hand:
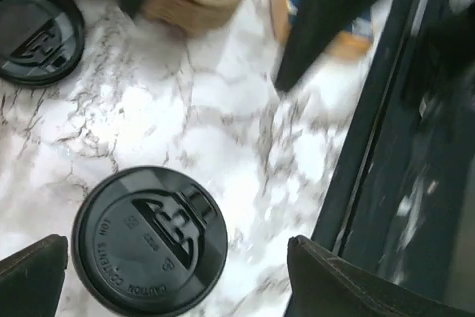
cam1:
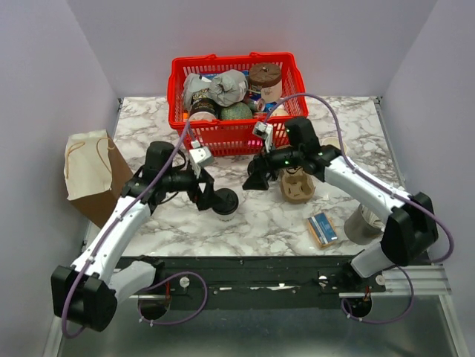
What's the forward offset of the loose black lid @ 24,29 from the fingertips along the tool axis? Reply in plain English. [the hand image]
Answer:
238 millimeters from the fingertips.
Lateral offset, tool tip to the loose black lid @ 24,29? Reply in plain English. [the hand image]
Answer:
My estimate is 136 millimeters left.
